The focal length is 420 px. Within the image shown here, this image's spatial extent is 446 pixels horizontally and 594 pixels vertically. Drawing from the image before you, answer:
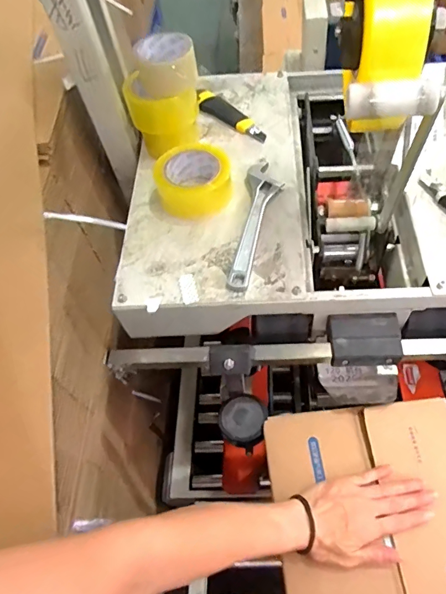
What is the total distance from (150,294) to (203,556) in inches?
13.39

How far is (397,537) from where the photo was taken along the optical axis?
19.30 inches

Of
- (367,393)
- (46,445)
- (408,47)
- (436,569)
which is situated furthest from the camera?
(367,393)

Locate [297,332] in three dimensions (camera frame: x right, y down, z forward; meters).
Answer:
(0.114, 0.055, 0.616)

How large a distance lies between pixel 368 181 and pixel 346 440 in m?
0.41

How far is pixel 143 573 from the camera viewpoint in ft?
1.06

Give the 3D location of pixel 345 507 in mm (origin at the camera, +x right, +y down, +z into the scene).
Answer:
(153, 266, 490)

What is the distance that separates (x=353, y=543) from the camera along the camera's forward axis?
46.3cm

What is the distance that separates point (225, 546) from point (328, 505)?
6.68 inches

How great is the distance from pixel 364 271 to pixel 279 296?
0.21 meters

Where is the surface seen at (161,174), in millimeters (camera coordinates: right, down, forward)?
(-88, -180, 655)

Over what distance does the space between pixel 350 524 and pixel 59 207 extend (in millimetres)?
606

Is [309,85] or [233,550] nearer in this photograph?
[233,550]

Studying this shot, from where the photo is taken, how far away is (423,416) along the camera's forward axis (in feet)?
1.84

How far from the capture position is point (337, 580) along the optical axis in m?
0.48

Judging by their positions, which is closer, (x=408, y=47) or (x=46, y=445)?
(x=408, y=47)

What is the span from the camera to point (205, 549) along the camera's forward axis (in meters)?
0.37

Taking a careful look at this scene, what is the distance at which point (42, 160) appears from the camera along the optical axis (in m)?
0.65

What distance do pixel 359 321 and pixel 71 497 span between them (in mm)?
501

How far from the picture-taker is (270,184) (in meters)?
0.67

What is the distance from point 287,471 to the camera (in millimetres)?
561

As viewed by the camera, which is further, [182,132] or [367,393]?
[182,132]

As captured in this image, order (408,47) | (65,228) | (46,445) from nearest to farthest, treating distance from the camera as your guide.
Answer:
1. (408,47)
2. (46,445)
3. (65,228)
